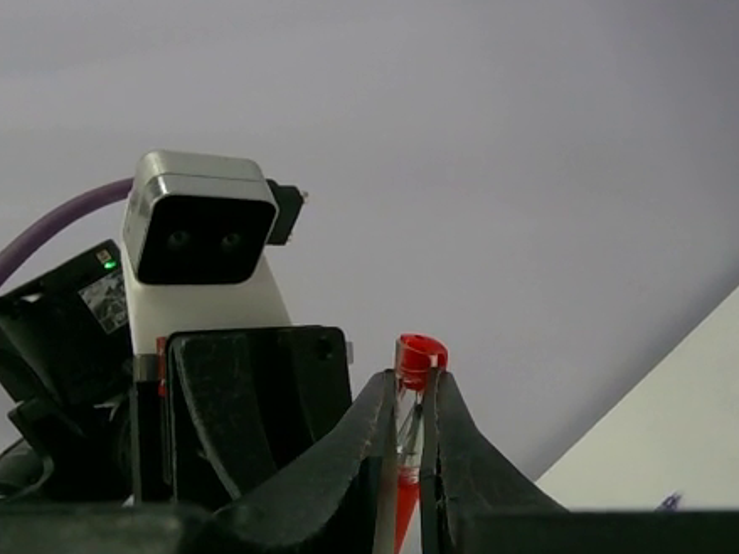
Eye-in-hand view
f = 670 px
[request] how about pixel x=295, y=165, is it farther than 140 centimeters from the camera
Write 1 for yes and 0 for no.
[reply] 0
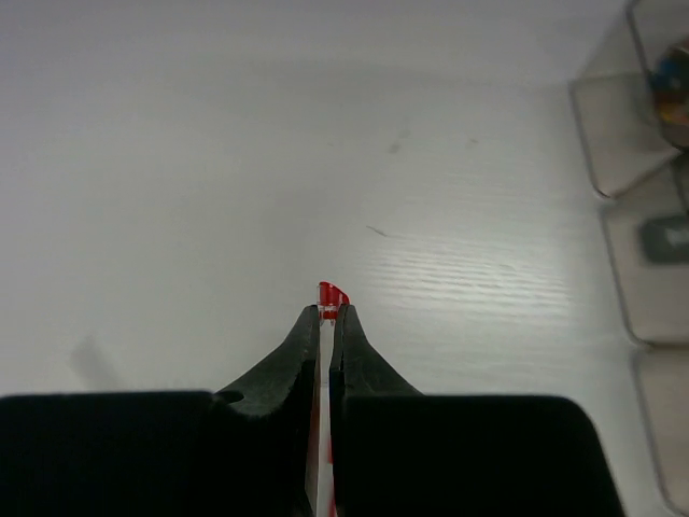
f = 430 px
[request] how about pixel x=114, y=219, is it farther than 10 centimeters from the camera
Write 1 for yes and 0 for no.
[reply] 1
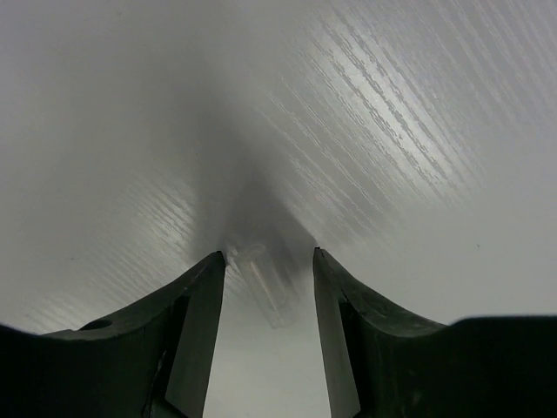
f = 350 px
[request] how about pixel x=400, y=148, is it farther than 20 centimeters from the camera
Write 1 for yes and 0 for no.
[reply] 0
